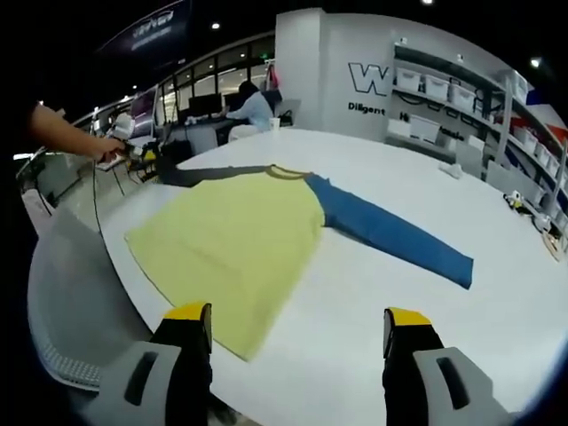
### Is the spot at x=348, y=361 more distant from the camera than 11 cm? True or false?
true

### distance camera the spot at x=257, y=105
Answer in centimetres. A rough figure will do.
189

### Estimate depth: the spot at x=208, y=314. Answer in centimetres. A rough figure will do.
10

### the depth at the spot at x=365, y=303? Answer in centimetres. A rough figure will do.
21

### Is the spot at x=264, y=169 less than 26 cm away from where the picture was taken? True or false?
false

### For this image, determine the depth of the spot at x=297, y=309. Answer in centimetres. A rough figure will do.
20

